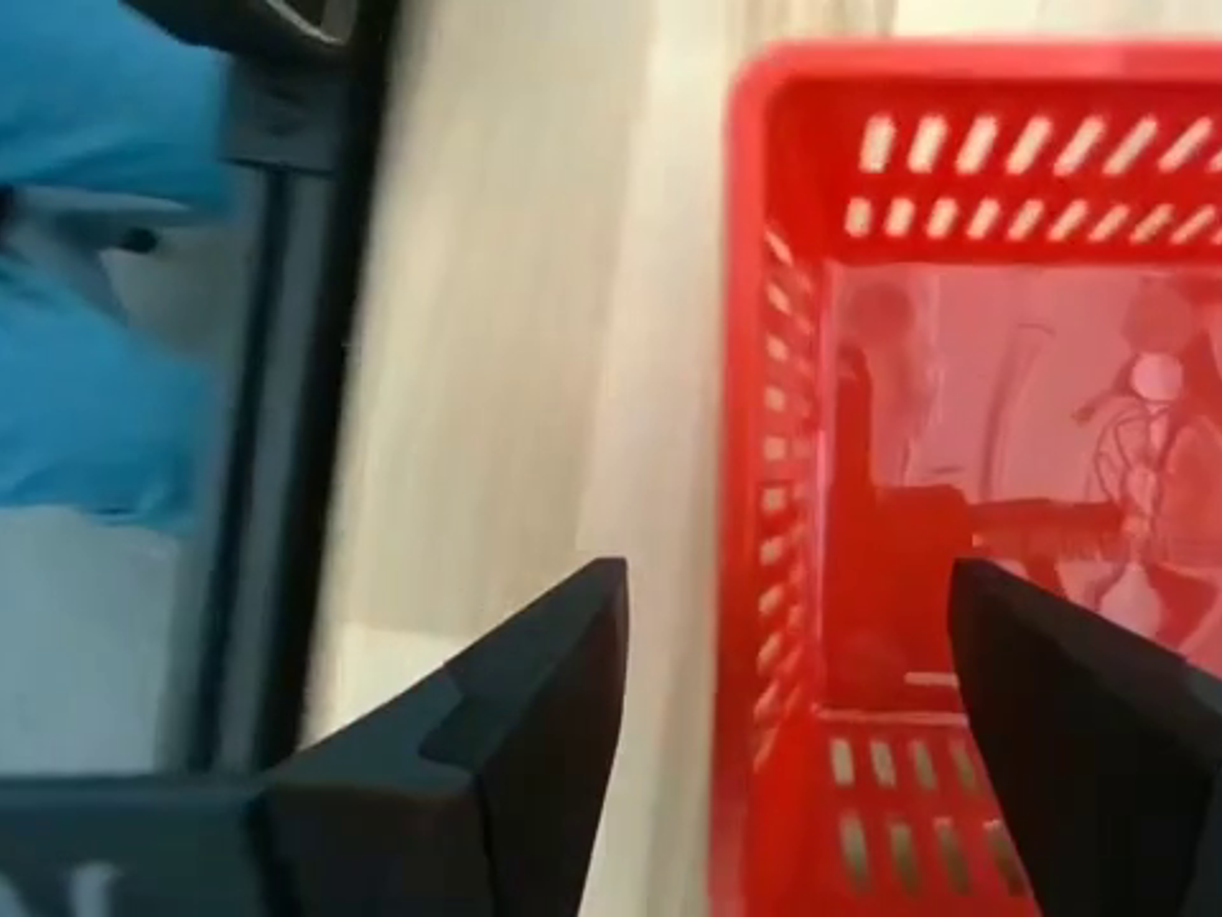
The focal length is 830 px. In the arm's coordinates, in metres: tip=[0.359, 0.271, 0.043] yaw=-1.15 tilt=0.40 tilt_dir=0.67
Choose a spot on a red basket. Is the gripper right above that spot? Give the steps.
Red basket: pixel (1139, 319)
Spot straight below the gripper: (811, 568)
Gap right in the picture: about 0.060 m
Gap up in the picture: about 0.046 m
Picture right, in the arm's axes = (cos(yaw), sin(yaw)) = (cos(-1.15), sin(-1.15)) = (0.408, -0.913)
Picture up, in the arm's axes = (-sin(yaw), cos(yaw)) = (0.913, 0.408)
Move = gap right * picture right + gap up * picture up = 0.060 * (0.408, -0.913) + 0.046 * (0.913, 0.408) = (0.066, -0.036) m
New position = tip + move = (0.359, 0.271) + (0.066, -0.036) = (0.425, 0.235) m
Length of the move = sqrt(0.066^2 + (-0.036)^2) = 0.075 m
Lined up (within 0.02 m)? 0.075 >= 0.02, so no
